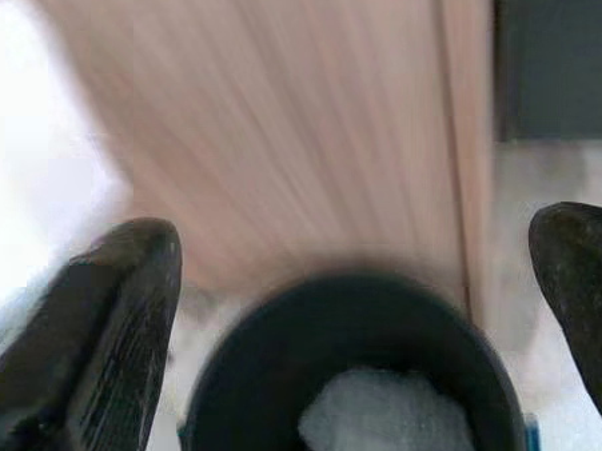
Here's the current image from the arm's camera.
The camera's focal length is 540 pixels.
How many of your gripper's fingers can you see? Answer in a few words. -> Two fingers
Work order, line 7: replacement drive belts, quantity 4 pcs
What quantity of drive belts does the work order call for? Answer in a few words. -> 4 pcs
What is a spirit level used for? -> It is used to check whether a surface is level or upright.
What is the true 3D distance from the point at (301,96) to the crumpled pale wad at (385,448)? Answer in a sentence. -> The Euclidean distance from the point at (301,96) to the crumpled pale wad at (385,448) measures 38.2 centimetres.
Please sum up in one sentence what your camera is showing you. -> Between my two dark gripper fingers is a round black object with a pale, crumpled wad in it, in front of a blurry light-brown panel that looks like wood.
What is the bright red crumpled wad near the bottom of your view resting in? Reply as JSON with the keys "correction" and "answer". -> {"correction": "The crumpled wad is whitish, not bright red.", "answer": "a round black object"}
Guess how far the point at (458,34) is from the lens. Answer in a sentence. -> The z-distance from the camera to the point at (458,34) is 28.9 centimetres.
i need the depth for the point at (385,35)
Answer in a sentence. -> The depth at the point at (385,35) is 30.2 centimetres.
